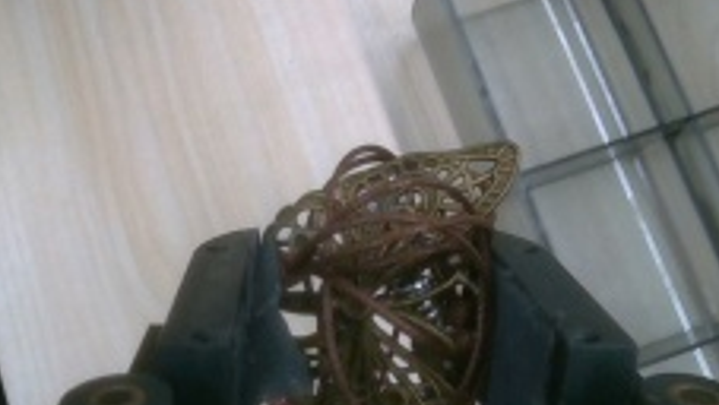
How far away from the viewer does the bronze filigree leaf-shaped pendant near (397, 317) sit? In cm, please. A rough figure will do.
9 cm.

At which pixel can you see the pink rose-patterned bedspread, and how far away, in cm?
I can't see the pink rose-patterned bedspread here.

